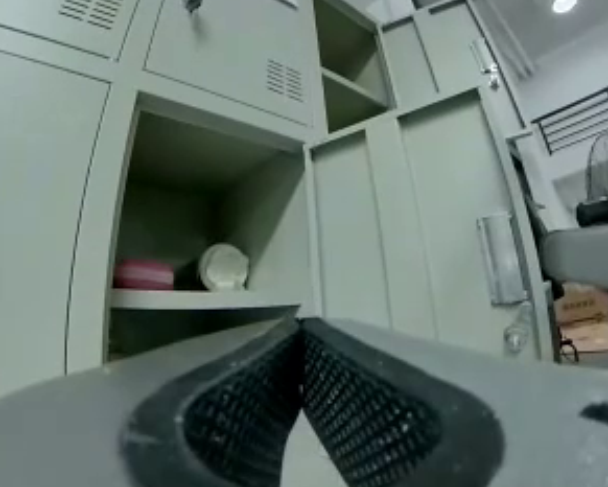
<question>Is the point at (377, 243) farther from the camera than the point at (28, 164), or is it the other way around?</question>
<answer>point at (377, 243)</answer>
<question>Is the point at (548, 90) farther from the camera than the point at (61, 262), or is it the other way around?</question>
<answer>point at (548, 90)</answer>
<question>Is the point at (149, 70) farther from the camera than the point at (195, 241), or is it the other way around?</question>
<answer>point at (195, 241)</answer>
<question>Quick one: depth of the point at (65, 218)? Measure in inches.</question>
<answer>9.5</answer>
